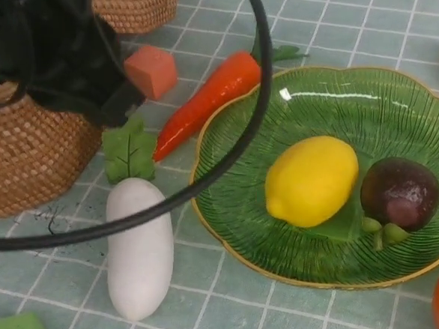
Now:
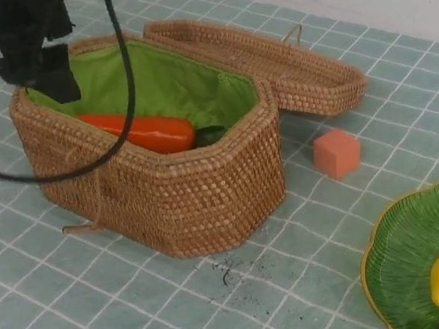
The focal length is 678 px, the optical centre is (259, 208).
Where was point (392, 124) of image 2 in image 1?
[206, 33]
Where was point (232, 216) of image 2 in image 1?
[49, 161]
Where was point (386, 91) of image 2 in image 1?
out of view
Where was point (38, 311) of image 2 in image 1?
out of view
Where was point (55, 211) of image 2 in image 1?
out of view
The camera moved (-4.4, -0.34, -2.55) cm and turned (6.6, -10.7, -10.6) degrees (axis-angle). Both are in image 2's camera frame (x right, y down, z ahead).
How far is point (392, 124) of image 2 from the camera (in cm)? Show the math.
In image 1: (206, 33)
Lens distortion: small
Corrected for the turn = (206, 33) rotated by (-6.6, 10.7, 10.6) degrees = (358, 118)
Disparity in x = 358 - 392 = -34 px
Pixels from centre = 358 - 259 = 99 px
Depth = (focal length × move right - pixels from centre × move ahead) / disparity = (678 × (-4.4) - 99 × (-2.55)) / (-34) = (-2983.2 - (-252.45)) / (-34) = -2730.75 / (-34) = 80.3 cm
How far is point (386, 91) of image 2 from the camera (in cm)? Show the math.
In image 1: out of view, so can't triangulate
Depth by eye ≈ 85.0 cm
